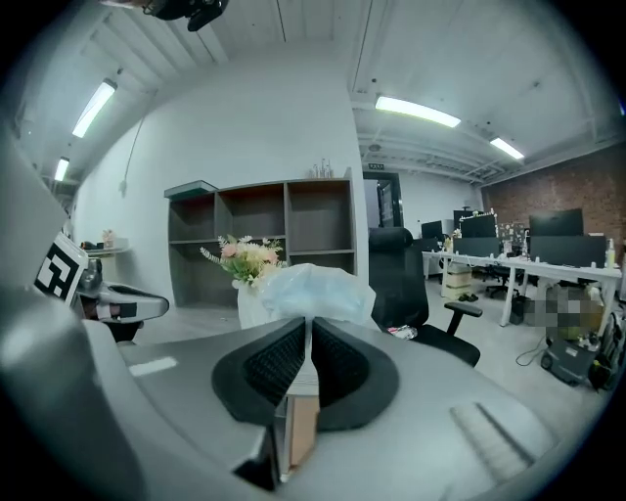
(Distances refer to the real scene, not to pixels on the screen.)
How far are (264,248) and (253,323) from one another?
0.21 metres

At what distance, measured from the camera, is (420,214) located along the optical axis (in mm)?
2991

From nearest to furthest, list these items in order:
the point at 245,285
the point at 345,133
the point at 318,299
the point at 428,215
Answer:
the point at 318,299 < the point at 245,285 < the point at 345,133 < the point at 428,215

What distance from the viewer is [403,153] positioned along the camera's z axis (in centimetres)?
248.7

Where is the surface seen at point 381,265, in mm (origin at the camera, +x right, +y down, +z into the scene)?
(476, 131, 932)

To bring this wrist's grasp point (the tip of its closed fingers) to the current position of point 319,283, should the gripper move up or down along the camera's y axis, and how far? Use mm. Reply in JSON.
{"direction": "up", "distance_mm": 24}

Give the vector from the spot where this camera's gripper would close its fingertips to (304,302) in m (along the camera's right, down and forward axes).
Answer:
(0.002, -0.010, 0.003)

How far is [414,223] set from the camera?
3.01m

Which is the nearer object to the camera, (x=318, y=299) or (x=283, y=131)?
(x=318, y=299)

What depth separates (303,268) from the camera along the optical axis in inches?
4.54

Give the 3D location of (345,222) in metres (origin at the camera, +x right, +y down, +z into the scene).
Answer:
(0.157, -0.106, 0.651)

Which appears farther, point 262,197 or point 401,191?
point 401,191

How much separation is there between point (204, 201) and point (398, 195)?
3.64 m

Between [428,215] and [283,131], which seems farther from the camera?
[428,215]

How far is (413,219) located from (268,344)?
12.641 ft

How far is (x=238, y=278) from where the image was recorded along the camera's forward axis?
359mm

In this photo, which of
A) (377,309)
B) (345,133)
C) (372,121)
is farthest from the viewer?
(372,121)

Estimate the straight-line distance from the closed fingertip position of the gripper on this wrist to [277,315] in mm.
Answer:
20

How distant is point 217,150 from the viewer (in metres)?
0.67

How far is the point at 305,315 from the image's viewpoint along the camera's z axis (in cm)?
10.7

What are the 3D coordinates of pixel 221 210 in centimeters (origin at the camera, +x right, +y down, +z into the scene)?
(-39.8, -15.8, 59.6)

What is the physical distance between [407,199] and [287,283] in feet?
12.64

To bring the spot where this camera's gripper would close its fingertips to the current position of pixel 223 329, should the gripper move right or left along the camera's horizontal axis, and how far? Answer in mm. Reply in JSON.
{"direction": "left", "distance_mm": 322}

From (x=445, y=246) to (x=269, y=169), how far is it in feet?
9.32

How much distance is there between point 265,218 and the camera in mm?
669

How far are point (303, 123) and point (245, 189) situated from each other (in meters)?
0.47

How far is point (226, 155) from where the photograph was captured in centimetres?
66.6
